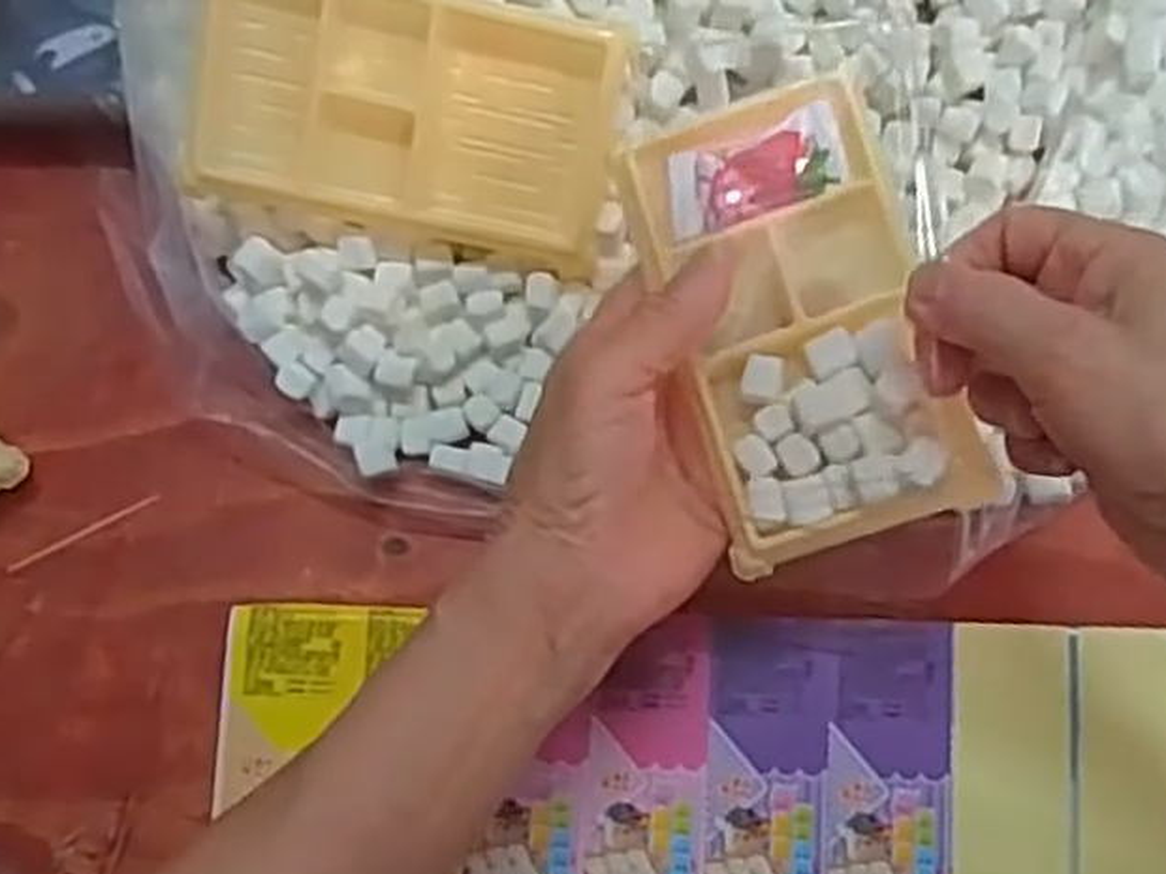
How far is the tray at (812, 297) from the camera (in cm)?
36.2
